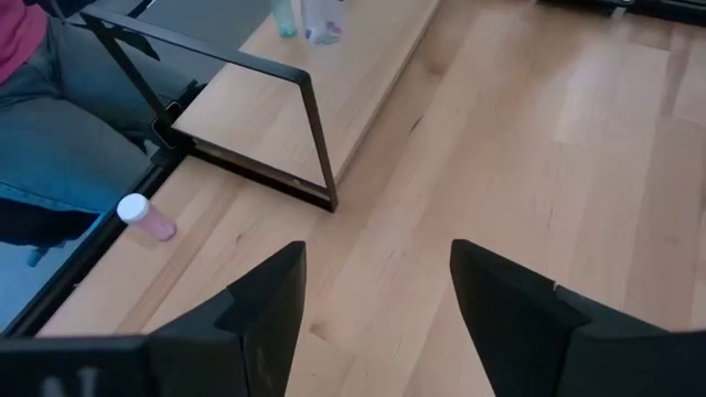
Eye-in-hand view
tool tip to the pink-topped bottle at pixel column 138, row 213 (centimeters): 29.8
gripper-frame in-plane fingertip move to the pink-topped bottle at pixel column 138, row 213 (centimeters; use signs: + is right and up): -20.9, -7.2
